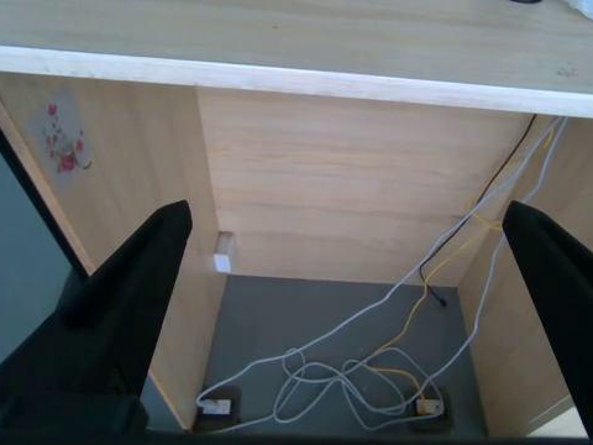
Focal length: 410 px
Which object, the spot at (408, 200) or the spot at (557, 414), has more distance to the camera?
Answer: The spot at (408, 200) is farther.
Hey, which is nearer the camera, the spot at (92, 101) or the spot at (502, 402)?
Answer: The spot at (92, 101), by the look of it.
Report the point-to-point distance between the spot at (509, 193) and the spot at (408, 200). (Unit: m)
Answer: Approximately 0.263 m.
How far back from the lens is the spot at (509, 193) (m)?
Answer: Around 1.046 m.
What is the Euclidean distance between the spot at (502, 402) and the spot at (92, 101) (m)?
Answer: 1.144 m
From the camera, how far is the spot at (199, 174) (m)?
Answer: The spot at (199, 174) sits about 0.975 m away.
